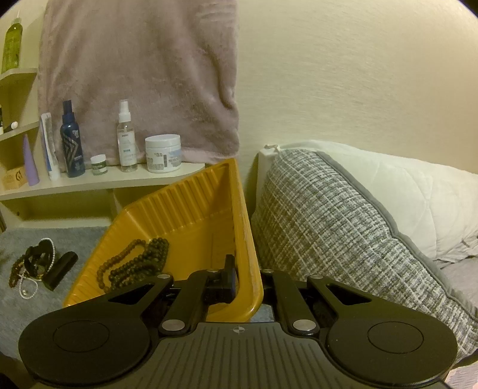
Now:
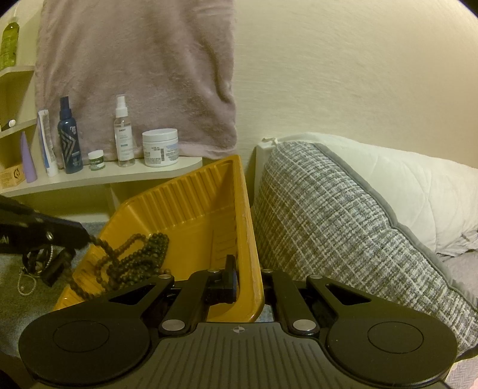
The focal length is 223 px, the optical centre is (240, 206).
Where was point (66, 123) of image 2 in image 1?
[69, 126]
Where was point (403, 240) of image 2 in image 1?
[404, 249]
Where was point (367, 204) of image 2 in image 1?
[368, 213]
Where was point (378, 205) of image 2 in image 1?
[380, 214]
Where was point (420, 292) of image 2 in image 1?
[419, 301]
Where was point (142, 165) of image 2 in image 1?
[144, 170]
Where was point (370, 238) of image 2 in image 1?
[371, 247]
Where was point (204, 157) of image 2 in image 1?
[206, 163]
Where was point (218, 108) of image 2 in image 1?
[221, 114]
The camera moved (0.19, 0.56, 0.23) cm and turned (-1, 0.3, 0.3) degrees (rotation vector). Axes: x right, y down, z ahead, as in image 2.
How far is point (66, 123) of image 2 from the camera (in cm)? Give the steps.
Match in image 1: (69, 126)
Lens distortion: too large to triangulate
Depth by eye ≈ 29.8 cm
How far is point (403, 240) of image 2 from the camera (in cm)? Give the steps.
Match in image 1: (404, 249)
Lens distortion: too large to triangulate
Depth by eye ≈ 17.0 cm
